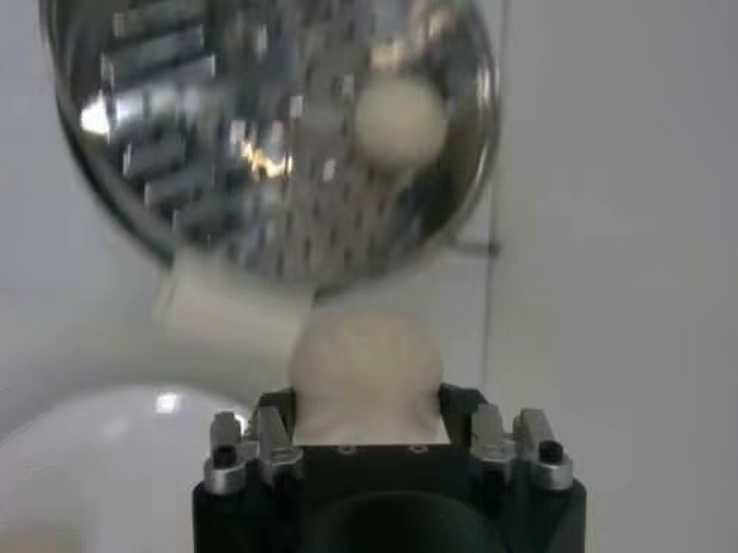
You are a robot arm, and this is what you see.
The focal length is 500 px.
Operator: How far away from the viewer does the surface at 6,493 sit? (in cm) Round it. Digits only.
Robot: 37
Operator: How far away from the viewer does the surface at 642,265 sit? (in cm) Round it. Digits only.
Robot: 47
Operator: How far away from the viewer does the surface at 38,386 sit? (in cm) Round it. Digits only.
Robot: 40
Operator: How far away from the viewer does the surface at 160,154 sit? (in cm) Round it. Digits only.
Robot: 33
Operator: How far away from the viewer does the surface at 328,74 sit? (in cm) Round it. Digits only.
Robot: 39
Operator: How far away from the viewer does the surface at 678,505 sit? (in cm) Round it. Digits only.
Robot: 39
